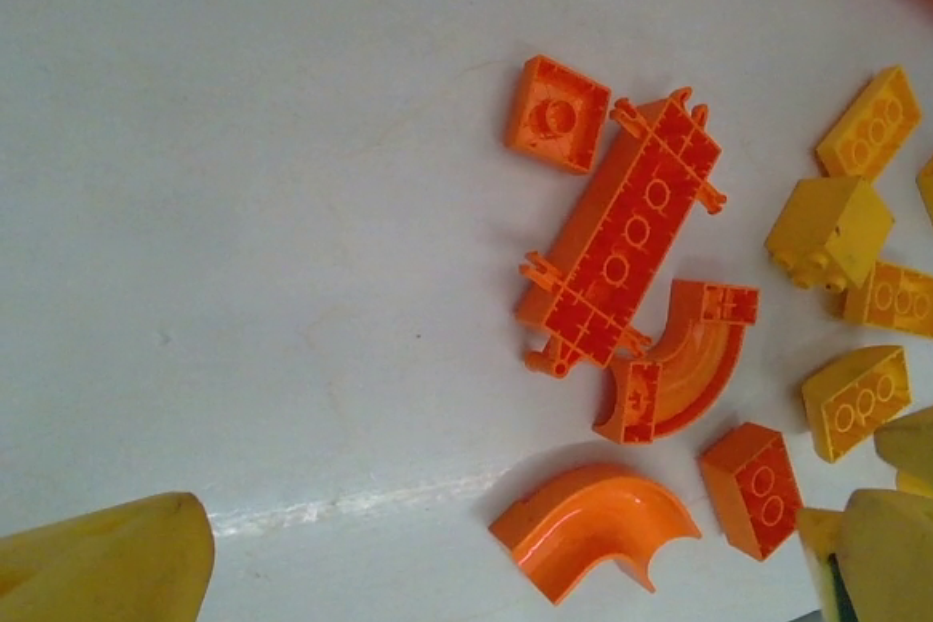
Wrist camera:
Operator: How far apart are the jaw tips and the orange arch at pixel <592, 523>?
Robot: 15.6 cm
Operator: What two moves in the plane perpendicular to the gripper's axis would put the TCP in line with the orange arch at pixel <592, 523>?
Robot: 2.8 cm to the right and 11.0 cm down
